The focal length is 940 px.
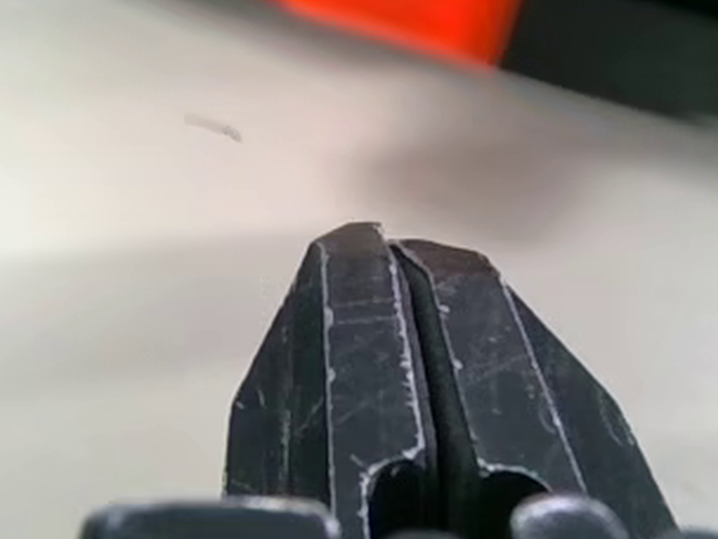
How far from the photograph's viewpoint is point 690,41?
5.32 inches

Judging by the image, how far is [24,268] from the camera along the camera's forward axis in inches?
5.03

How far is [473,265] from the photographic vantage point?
83mm

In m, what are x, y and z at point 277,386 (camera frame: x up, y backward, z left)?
(-0.009, -0.072, 0.006)

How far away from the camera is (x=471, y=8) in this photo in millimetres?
118

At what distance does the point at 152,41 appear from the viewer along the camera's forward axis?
0.491ft

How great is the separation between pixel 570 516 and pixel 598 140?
0.108m

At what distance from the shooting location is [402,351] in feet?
0.236

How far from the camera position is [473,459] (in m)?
0.063

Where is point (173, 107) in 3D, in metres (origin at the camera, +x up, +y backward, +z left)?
(0.026, -0.144, 0.029)

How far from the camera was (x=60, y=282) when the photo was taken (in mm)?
128

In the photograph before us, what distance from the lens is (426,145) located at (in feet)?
0.483

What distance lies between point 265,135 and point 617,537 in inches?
4.03

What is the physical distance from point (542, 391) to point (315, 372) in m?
0.017

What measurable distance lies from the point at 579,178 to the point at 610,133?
12mm

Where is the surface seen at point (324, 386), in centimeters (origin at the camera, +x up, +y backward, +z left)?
(-0.8, -6.9, 0.2)
